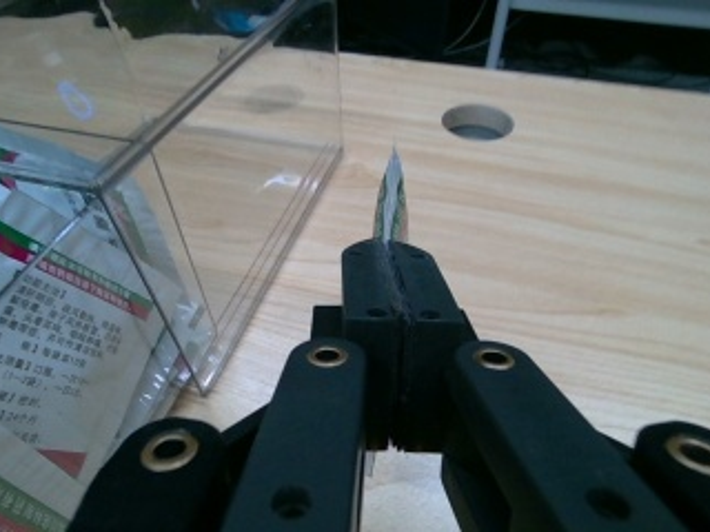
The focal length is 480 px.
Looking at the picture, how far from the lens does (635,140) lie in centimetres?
32.5

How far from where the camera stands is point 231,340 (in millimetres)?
213

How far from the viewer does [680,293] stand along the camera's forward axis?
235mm

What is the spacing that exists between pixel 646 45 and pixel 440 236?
6.587 feet

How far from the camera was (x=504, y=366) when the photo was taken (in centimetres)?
7.2

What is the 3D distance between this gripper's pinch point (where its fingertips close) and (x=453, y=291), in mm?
133

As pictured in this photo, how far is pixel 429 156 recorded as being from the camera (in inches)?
12.48

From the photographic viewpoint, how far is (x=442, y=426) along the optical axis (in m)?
0.08

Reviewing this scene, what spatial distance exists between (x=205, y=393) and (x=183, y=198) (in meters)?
0.09

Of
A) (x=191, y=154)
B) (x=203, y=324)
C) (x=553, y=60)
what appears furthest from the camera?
(x=553, y=60)

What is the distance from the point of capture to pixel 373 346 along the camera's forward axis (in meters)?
0.08

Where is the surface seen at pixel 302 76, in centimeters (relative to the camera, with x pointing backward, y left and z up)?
(-23.2, 2.5, 9.2)

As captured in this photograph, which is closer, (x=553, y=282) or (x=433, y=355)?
(x=433, y=355)

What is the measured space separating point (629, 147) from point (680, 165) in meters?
0.03

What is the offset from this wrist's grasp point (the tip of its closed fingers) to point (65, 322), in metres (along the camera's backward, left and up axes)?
(-0.017, 0.085, -0.009)

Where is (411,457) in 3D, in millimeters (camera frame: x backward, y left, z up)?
(-183, -21, -73)

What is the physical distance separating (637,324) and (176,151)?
20.9 centimetres

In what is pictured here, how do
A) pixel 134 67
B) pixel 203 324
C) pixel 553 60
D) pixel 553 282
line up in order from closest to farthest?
pixel 203 324
pixel 553 282
pixel 134 67
pixel 553 60

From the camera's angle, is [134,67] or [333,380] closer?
[333,380]

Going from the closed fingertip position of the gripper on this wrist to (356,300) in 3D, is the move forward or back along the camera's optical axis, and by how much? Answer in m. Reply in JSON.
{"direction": "back", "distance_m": 0.025}

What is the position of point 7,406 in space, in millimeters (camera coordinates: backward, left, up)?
(-117, 86, -35)

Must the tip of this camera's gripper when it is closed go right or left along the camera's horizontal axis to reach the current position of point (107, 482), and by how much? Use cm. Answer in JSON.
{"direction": "left", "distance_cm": 3.3}

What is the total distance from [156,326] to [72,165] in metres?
0.06

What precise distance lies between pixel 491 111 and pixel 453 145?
60mm

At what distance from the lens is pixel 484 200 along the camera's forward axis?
0.28 metres

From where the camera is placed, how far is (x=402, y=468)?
0.18 metres

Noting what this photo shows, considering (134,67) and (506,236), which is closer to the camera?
(506,236)
